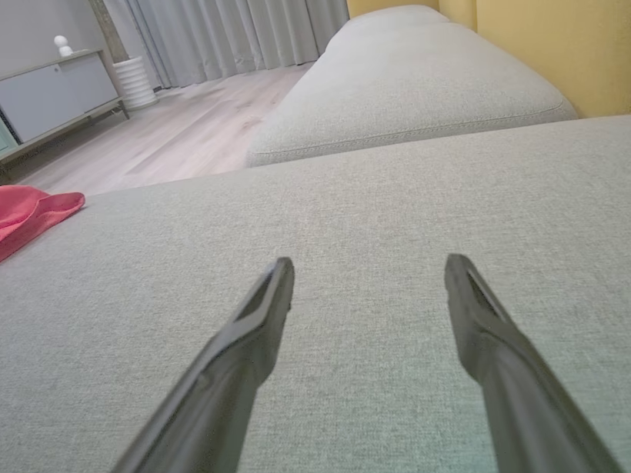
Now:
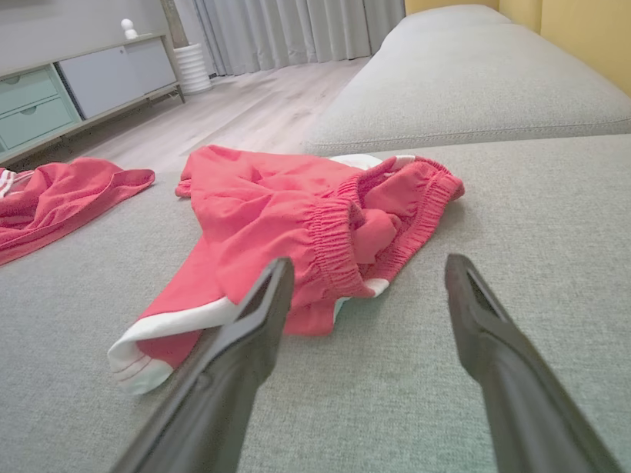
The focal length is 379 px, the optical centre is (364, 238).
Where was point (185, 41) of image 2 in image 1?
[124, 55]
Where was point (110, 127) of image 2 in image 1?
[50, 149]
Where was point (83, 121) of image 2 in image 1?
[19, 145]
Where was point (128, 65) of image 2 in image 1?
[65, 84]
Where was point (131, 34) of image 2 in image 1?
[65, 52]
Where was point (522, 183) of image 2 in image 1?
[446, 178]
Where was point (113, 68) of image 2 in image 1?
[48, 87]
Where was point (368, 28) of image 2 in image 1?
[315, 33]
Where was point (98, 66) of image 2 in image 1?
[32, 86]
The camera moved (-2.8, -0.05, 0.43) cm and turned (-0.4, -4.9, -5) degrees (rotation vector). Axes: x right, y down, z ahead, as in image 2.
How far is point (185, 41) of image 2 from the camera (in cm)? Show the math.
Same point in image 1: (124, 55)
Lens distortion: small
With the camera's turn undone = (124, 55) rotated by (0.4, 4.9, 5) degrees = (182, 42)
Parallax in x = 182 − 185 = -3 px, too small to triangulate
Depth by eye ≈ 314.0 cm
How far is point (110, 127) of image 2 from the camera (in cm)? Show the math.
Same point in image 1: (50, 149)
Lens distortion: too large to triangulate
Depth by eye ≈ 263.9 cm
